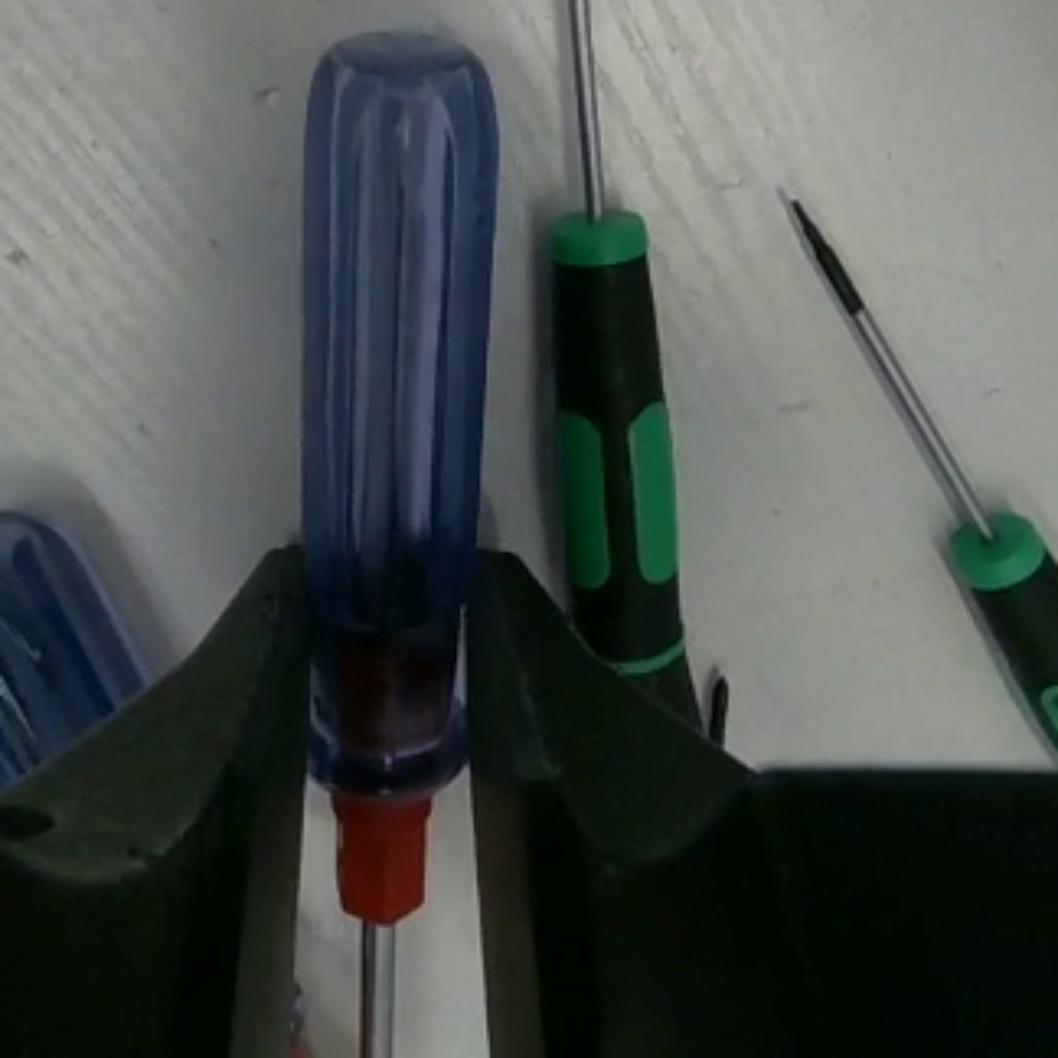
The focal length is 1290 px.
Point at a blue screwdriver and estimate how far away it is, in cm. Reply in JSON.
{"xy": [400, 155], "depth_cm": 11.4}
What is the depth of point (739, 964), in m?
0.05
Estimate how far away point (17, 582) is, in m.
0.14
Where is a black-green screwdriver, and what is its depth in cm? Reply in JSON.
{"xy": [612, 377], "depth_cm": 13.2}
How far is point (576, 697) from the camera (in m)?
0.10
